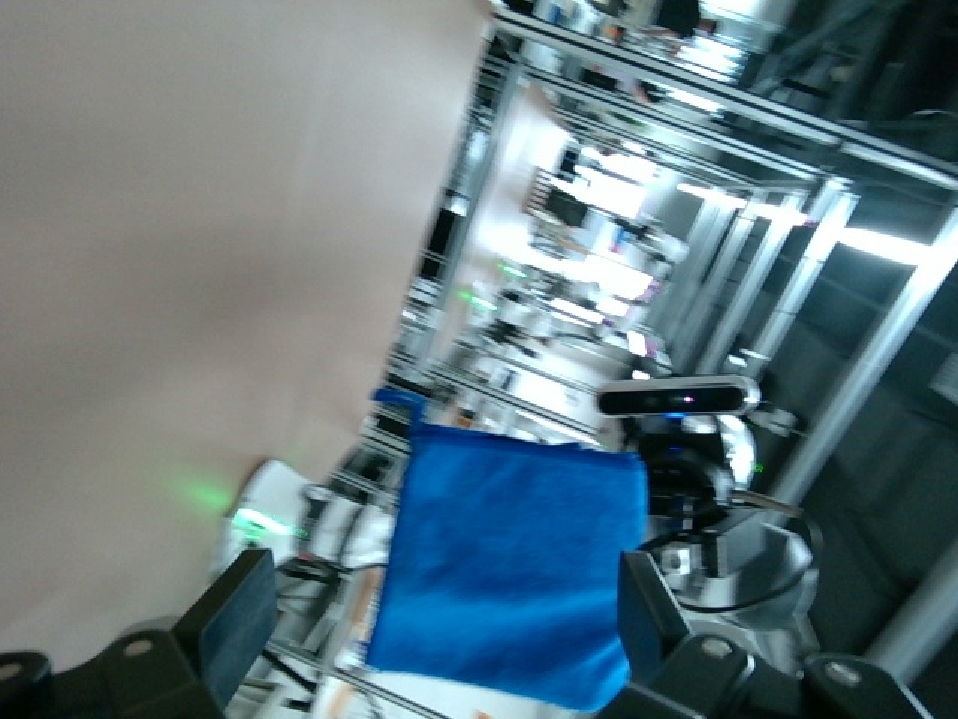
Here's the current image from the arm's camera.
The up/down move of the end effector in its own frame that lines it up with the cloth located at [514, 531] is 2.3 cm down.
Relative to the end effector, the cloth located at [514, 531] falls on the right.
